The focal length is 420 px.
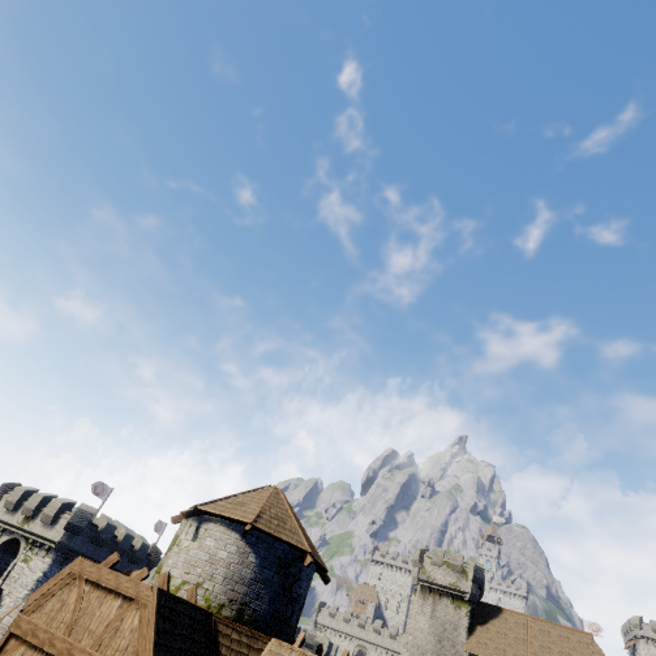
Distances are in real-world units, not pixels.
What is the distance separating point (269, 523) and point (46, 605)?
6673mm

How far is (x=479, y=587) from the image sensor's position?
4855 centimetres

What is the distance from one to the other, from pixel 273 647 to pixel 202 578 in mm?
3104

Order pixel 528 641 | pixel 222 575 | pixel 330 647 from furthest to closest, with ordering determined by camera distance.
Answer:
pixel 330 647 > pixel 528 641 > pixel 222 575

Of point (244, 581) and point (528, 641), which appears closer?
point (244, 581)

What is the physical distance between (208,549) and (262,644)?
342 centimetres

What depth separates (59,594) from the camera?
11381 millimetres

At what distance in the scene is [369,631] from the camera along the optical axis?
7483cm

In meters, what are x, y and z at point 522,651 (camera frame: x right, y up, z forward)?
(19.93, -33.49, 41.19)

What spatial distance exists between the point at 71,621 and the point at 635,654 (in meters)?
104

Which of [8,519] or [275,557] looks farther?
[8,519]

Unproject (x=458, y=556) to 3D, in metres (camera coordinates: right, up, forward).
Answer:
(15.26, -27.05, 47.41)

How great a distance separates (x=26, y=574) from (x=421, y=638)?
1506 inches

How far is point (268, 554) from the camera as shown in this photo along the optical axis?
47.4 ft

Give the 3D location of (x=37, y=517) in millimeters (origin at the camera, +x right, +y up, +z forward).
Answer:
(-24291, -16217, 35244)

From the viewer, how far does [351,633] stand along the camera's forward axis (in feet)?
248

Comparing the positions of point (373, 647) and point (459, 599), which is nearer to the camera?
point (459, 599)

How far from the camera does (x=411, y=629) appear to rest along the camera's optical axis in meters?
44.8

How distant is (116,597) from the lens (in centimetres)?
1085

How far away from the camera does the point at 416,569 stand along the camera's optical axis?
158 feet

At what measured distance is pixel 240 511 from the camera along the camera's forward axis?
15248 mm

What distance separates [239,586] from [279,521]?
260 centimetres

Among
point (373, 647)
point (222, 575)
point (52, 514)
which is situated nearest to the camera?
point (222, 575)
